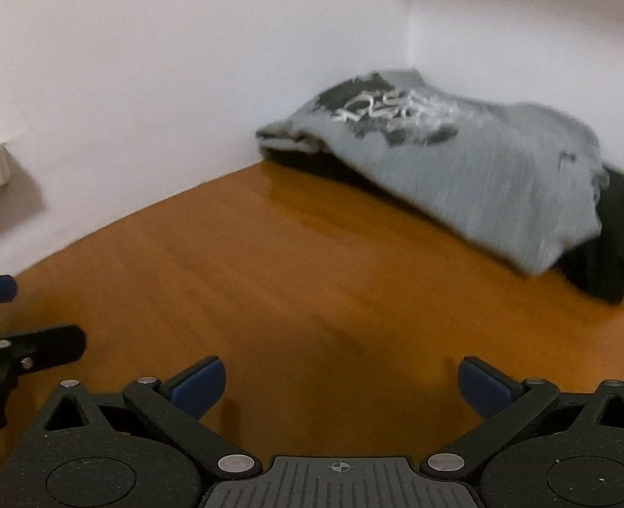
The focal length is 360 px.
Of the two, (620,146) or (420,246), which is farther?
(620,146)

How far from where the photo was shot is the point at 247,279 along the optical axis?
20.7cm

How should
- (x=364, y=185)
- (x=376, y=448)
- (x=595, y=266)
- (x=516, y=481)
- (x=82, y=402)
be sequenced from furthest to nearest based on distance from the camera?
(x=364, y=185) → (x=595, y=266) → (x=376, y=448) → (x=82, y=402) → (x=516, y=481)

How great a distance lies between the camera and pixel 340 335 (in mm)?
170

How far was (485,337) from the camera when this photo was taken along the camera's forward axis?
0.161 m

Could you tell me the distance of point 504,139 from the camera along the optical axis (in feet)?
0.744

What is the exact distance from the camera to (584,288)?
17.7 centimetres

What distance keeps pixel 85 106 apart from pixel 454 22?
454mm

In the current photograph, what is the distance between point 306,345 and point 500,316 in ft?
0.347

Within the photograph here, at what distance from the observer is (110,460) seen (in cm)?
5.2

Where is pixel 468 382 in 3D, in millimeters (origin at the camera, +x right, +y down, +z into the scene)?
(55, 45, 111)

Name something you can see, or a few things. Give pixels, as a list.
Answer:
- grey printed T-shirt (453, 165)
- black garment (620, 242)

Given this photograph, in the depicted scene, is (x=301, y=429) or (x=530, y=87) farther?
(x=530, y=87)

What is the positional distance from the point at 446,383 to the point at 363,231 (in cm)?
12.7

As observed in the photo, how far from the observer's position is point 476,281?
19.5 centimetres

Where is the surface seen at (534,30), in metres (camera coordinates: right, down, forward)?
(0.274, -0.296, 0.323)

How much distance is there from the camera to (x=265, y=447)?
12.5cm

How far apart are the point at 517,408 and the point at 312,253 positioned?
6.58 inches
